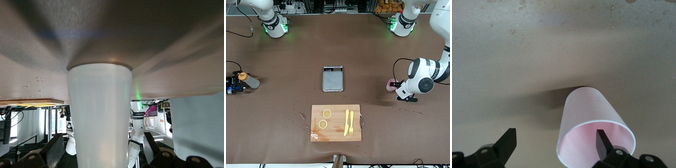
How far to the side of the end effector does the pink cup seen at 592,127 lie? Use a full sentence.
The off-center distance of the pink cup seen at 592,127 from the gripper centerline is 4.9 centimeters to the right.
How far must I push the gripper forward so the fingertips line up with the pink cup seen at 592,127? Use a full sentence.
The gripper's remaining advance to be level with the pink cup seen at 592,127 is 3.0 centimeters.
